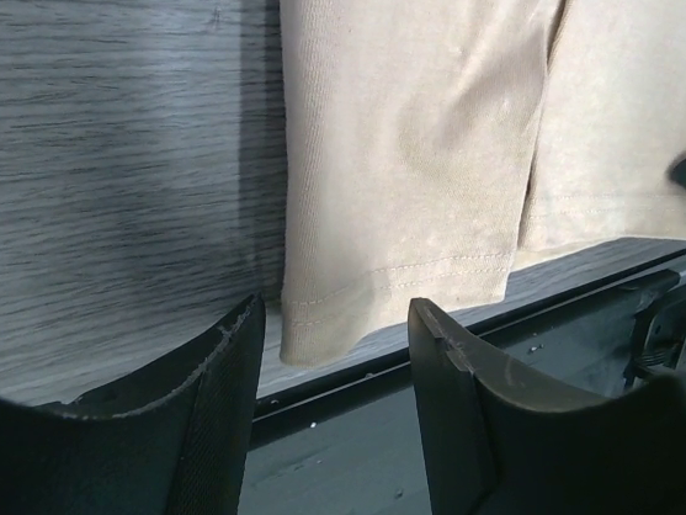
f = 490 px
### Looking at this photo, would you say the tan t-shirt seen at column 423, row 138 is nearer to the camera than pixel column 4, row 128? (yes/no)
No.

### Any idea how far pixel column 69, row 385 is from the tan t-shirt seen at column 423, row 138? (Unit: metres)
Approx. 0.13 m.

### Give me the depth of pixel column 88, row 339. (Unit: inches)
Approx. 5 in.

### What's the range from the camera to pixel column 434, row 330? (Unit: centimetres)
Approx. 12 cm.

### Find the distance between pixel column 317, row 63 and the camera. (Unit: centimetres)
Approx. 13 cm.

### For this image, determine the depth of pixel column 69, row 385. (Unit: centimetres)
Approx. 13 cm.

